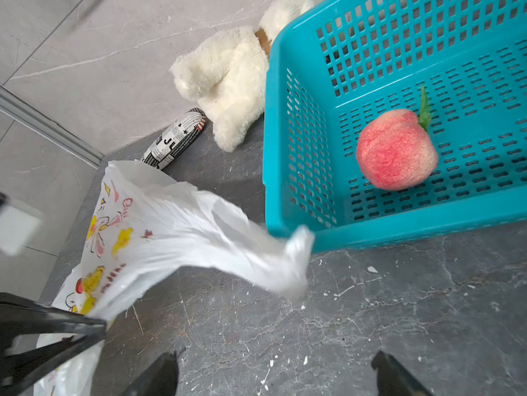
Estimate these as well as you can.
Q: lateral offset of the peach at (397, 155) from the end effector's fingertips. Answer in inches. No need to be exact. right by 4 inches
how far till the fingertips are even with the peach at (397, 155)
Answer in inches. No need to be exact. roughly 6 inches
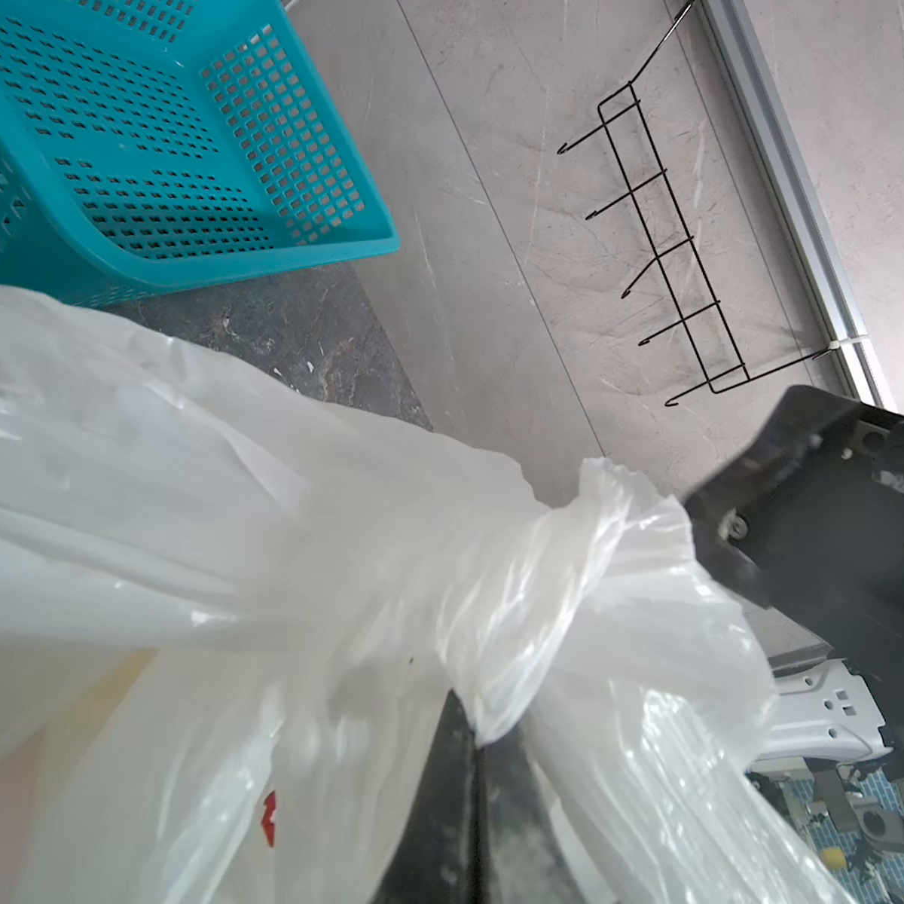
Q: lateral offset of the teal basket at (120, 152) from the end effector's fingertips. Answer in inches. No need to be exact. left by 10 inches
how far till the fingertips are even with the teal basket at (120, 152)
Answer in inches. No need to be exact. roughly 14 inches
